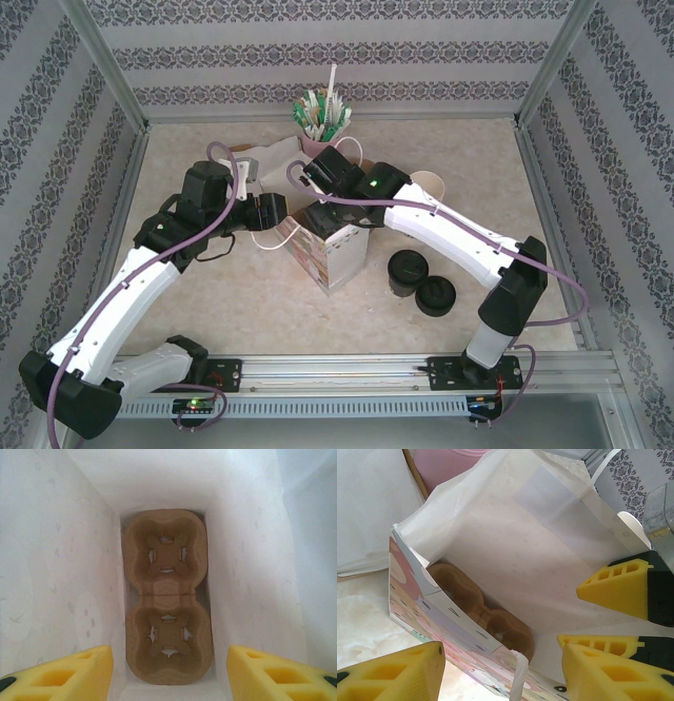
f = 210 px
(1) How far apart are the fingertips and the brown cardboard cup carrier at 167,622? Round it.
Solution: Approximately 20 centimetres.
